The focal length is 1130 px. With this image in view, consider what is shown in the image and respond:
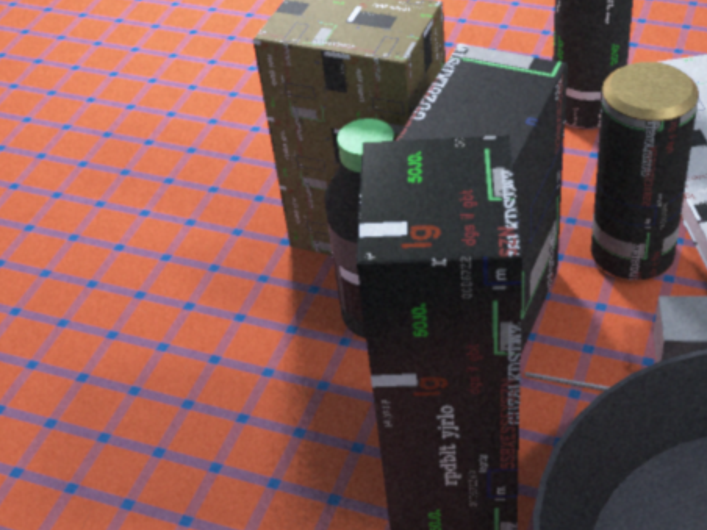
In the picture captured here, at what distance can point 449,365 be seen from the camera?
484 mm

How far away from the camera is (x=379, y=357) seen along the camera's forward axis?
0.482m

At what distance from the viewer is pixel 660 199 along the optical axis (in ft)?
2.122

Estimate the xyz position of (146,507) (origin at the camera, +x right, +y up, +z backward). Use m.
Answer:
(-0.111, -0.130, -0.616)

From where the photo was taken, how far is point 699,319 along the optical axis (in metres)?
0.627

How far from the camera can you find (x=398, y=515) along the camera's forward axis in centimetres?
56.8

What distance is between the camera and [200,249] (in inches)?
29.78

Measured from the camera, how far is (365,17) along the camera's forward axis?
64.0 centimetres

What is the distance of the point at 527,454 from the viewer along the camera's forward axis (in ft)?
2.021

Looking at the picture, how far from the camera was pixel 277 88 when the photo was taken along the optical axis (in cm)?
65.4
